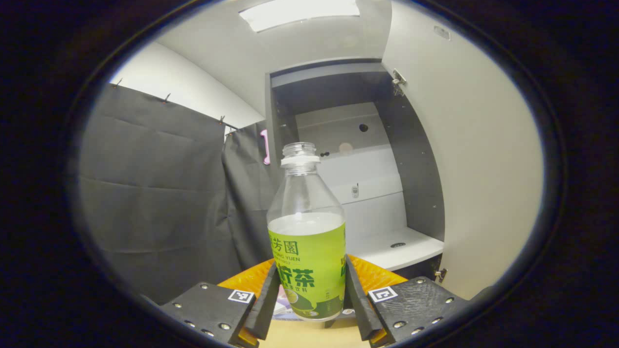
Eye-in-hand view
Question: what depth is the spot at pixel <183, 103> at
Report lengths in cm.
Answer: 114.5 cm

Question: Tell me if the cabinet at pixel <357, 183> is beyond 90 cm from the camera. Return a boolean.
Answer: false

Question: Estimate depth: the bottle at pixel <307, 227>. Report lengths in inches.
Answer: 3.7 in

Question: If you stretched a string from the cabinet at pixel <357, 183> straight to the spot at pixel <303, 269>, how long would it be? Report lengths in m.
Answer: 0.544 m

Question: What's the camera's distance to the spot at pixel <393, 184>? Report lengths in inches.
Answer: 22.5 in

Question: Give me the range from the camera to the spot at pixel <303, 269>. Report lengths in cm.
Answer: 8.9 cm

